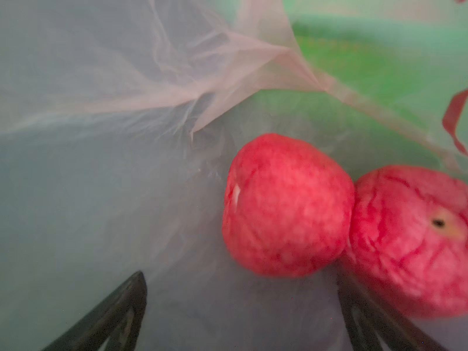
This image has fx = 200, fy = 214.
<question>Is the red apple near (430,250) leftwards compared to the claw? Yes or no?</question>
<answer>no</answer>
